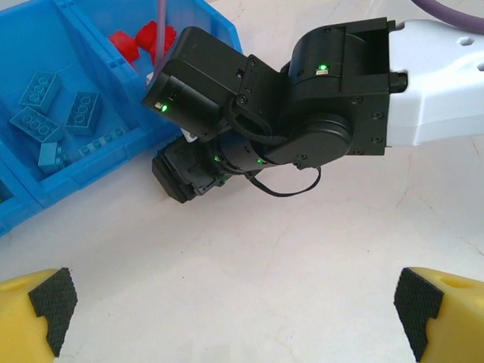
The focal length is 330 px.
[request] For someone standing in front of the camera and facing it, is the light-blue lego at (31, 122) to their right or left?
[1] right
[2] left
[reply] [1] right
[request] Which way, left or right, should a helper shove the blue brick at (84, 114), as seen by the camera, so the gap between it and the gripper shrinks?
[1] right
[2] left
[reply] [1] right
